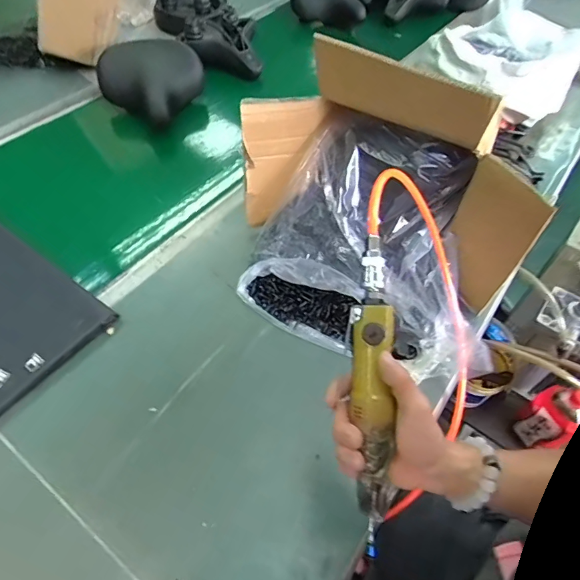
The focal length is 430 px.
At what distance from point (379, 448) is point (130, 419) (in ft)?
1.191

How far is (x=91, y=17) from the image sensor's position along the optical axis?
1019mm

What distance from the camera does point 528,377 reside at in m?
0.955

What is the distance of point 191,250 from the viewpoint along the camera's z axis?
2.531 ft

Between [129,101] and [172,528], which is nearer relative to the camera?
[172,528]

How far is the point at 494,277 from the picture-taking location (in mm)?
670

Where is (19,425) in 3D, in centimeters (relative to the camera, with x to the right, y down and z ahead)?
(-35.5, 17.9, 56.3)

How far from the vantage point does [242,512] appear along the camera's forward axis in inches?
20.40

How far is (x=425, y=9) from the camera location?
1423mm

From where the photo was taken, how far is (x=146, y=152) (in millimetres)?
1064

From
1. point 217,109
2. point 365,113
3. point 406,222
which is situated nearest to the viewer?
point 365,113

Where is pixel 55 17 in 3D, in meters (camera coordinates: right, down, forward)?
(-0.554, -0.642, 1.010)

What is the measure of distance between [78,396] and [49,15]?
3.088 feet

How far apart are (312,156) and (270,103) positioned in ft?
0.357

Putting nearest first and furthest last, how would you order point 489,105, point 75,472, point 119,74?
1. point 489,105
2. point 75,472
3. point 119,74

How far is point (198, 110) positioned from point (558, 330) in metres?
0.958

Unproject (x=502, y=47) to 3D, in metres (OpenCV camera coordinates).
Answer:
(0.512, -0.586, 1.034)

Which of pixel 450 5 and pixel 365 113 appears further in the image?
pixel 450 5

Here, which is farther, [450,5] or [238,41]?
[450,5]

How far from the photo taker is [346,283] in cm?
64.9

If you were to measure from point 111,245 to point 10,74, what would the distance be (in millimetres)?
506

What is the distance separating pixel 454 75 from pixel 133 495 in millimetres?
1052

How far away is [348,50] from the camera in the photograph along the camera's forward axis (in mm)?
496
